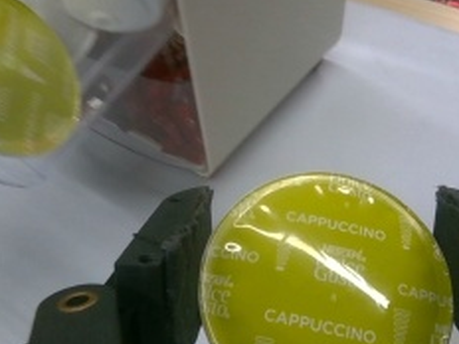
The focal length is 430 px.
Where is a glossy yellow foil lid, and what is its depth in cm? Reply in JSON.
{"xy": [327, 307], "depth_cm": 8.2}
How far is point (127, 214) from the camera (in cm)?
24.0
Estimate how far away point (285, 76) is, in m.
0.27
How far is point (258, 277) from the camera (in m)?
0.08
